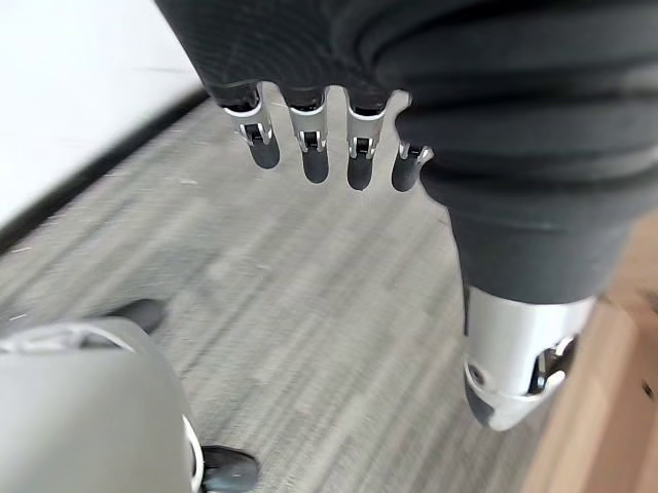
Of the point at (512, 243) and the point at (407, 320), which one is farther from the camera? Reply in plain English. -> That's the point at (407, 320).
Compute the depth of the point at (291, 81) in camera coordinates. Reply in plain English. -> Estimated at 7.9 centimeters.
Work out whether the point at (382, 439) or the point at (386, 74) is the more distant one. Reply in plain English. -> The point at (382, 439) lies farther out.
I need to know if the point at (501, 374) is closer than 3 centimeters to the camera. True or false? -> false
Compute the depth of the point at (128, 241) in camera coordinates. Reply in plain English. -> 53.8 centimeters from the camera.
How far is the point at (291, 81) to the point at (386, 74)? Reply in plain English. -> Around 2.6 centimeters.
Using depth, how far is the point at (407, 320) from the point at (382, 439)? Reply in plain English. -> It's about 24.8 centimeters.
